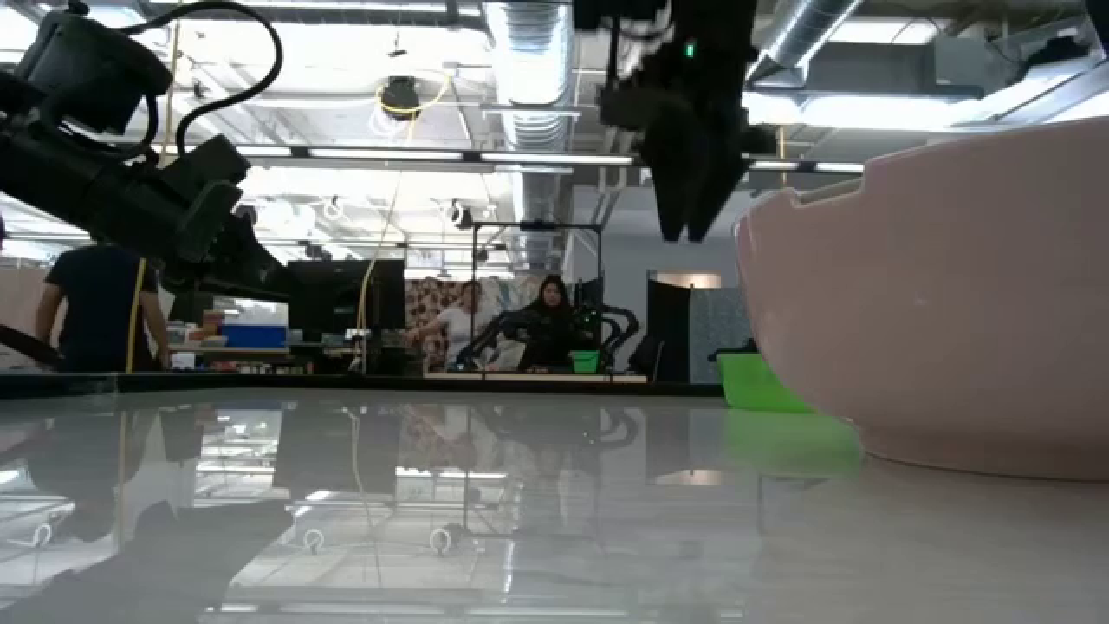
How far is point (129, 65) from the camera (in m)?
0.397
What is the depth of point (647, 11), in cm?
40.6
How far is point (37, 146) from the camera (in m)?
0.374
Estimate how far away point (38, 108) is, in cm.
38.6
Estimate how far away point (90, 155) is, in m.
0.393
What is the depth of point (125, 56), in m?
0.395
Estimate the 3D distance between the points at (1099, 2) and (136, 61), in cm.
68.3
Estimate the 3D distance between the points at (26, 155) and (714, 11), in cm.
46.8
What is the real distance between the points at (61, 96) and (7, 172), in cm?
6.1
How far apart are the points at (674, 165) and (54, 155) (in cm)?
42.4
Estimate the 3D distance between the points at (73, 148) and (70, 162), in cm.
1.1
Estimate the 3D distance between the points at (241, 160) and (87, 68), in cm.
10.5
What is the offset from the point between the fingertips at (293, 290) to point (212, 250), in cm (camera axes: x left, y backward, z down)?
2.3, 7.9, -2.6
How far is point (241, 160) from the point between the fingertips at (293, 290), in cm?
11.1
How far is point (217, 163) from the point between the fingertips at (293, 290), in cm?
11.4
